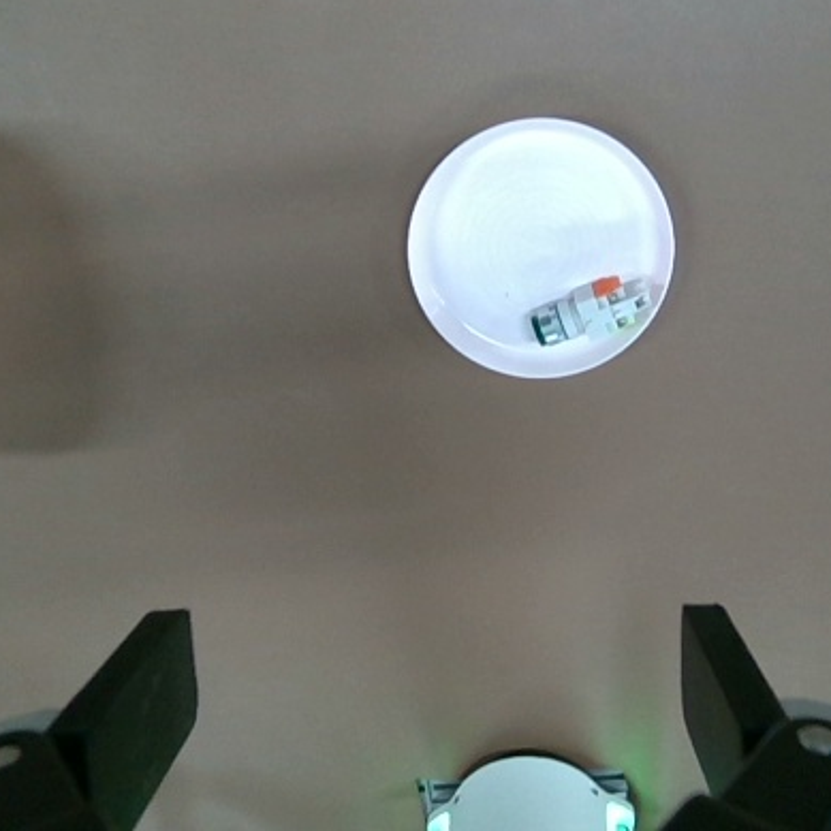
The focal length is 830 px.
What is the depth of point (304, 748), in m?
0.743
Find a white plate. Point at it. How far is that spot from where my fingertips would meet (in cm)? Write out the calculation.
Where the fingertips would meet: pixel (437, 622), depth ≈ 16.4 cm
White plate: pixel (537, 210), depth ≈ 58.0 cm
Ahead = object depth − fingertip depth = 58.0 − 16.4 = 41.6 cm
Right of the fingertips ≈ 4.3 cm
Down from the fingertips ≈ -13.8 cm
Distance = √(ahead² + right² + down²) = √(41.6² + 4.3² + (-13.8)²) = 44.0 cm
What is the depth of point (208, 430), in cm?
64.7
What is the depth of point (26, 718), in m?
0.744
